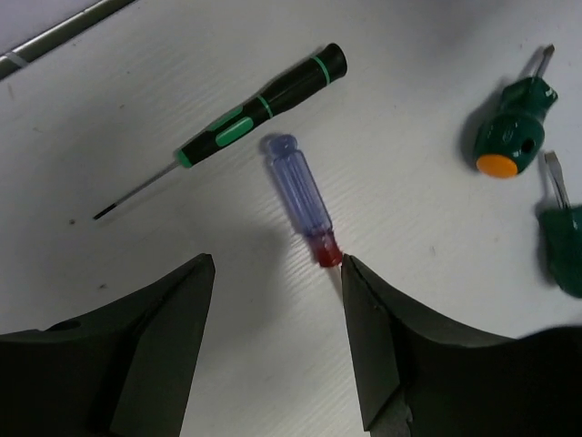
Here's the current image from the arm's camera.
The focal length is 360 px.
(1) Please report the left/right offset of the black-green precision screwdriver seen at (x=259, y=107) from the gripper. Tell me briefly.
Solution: My estimate is 1.0 centimetres left.
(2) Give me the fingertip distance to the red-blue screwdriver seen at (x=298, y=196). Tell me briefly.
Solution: Looks like 5.0 centimetres.
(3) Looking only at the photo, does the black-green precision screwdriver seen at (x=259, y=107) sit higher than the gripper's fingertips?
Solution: Yes.
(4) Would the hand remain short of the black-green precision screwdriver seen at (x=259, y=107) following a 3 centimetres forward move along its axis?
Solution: Yes.
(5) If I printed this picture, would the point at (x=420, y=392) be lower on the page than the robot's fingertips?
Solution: Yes.
